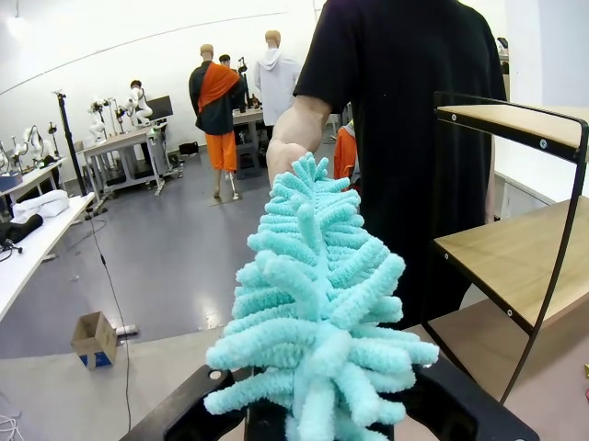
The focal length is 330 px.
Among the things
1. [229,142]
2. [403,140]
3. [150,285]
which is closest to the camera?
[403,140]

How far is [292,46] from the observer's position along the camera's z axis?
5.70m

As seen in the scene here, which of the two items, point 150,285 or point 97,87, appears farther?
point 97,87

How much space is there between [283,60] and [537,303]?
3166 mm

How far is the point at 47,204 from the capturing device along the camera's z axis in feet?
4.19

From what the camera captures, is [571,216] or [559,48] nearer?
[571,216]

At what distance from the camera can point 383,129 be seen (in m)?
0.58

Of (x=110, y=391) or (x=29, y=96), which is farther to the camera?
(x=29, y=96)

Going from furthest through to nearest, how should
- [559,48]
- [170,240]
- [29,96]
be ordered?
[29,96]
[170,240]
[559,48]

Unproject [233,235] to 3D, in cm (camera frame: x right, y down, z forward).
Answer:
(-61.1, -0.4, 293.0)

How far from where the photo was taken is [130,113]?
4.37 meters

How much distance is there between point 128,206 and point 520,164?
4.37 m

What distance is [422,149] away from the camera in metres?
0.58

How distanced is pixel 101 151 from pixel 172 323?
3360 mm

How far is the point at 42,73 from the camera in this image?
4496mm

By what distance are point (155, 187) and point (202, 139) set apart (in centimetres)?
196.6

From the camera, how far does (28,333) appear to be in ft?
6.24

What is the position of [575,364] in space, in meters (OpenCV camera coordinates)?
(0.421, 0.197, 0.355)

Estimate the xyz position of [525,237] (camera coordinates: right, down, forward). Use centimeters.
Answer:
(32.1, 0.2, 40.0)

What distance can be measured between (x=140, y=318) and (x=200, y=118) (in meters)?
2.20

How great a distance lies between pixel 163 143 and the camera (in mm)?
4981

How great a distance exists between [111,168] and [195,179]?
69.15 inches

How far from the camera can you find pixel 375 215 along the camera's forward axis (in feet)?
2.20
